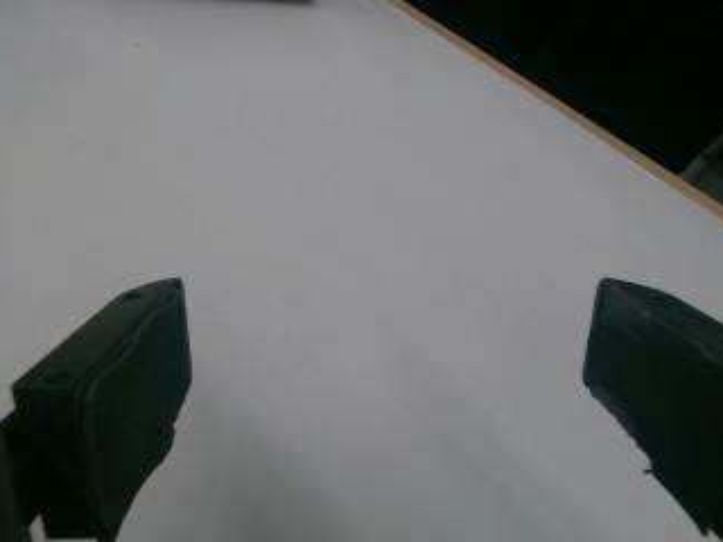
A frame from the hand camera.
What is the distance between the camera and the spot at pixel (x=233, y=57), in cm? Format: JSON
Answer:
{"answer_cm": 29.3}
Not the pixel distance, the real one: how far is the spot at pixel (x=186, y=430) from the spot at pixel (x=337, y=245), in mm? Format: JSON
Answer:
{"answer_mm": 98}
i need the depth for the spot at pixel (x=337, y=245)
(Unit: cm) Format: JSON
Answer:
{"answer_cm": 20.3}
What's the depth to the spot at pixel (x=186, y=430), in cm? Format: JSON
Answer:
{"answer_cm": 12.9}
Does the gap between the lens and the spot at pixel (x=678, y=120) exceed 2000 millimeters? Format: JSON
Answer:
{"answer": false}
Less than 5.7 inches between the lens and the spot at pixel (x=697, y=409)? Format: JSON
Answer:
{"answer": true}
